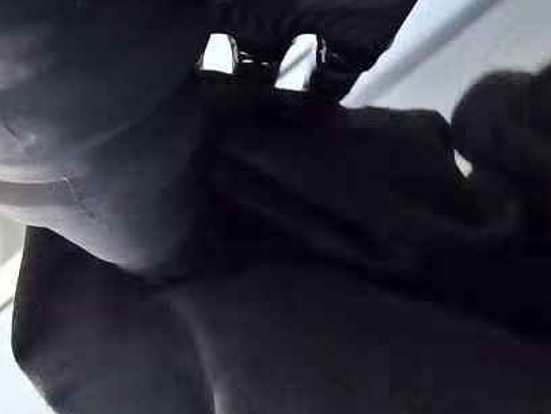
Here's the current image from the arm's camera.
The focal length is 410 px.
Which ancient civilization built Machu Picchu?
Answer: The Inca
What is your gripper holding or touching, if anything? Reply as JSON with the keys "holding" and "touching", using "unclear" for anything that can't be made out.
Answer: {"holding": "unclear", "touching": "unclear"}
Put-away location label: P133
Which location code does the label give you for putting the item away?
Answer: Location P133
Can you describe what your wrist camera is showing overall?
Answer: The view is mostly filled by very dark, smooth shapes seen close up, with little detail visible in them. A greyish curved area shows at the left, and pale, brightly lit background appears at the upper right and lower left. It is hard to tell exactly what the dark objects are.
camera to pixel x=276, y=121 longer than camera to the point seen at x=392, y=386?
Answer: Yep.
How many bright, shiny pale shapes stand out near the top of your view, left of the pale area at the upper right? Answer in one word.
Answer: Two
